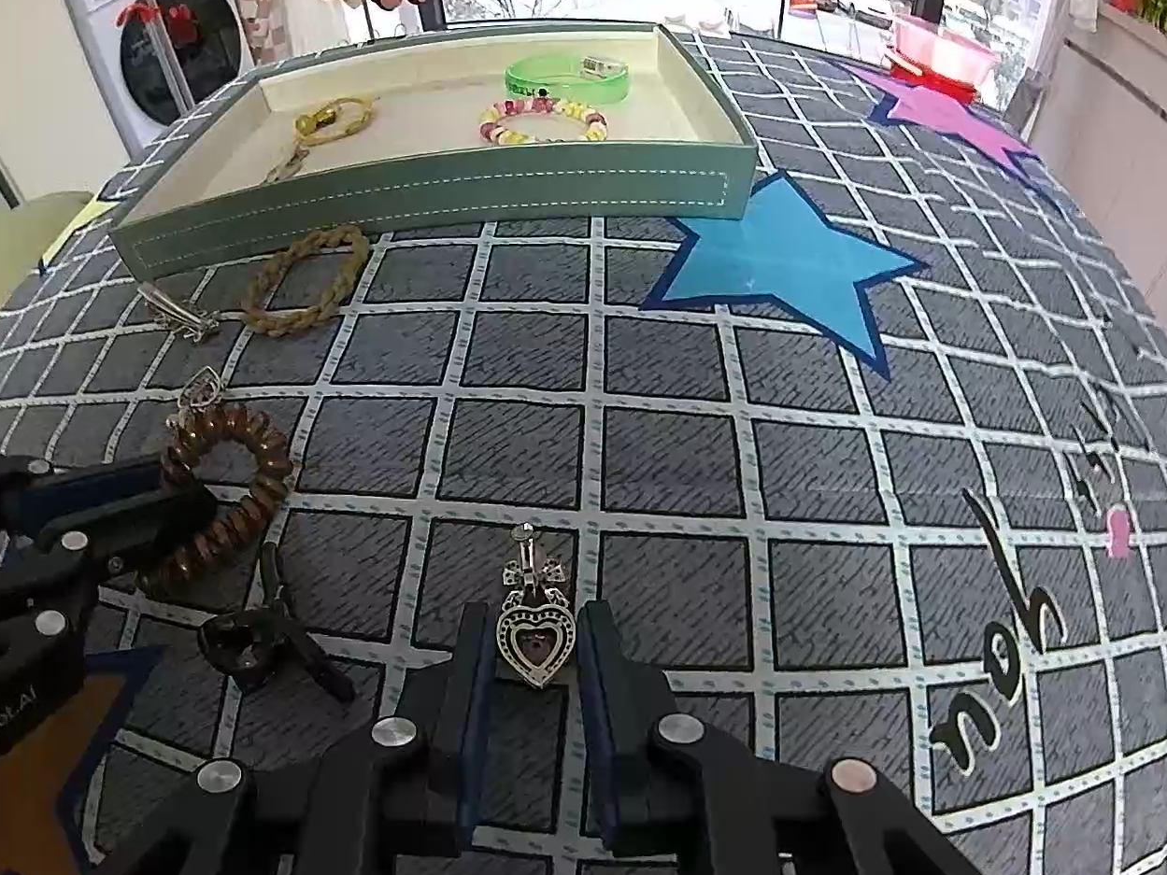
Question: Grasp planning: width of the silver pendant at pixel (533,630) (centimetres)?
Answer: 1.5 centimetres.

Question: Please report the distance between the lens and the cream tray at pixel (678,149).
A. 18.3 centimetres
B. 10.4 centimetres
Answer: A. 18.3 centimetres

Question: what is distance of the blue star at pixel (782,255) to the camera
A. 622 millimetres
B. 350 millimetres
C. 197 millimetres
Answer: C. 197 millimetres

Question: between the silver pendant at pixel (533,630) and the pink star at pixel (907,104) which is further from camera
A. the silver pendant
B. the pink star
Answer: B. the pink star

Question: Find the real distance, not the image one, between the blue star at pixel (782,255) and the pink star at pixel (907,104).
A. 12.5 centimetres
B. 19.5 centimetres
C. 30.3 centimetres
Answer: C. 30.3 centimetres

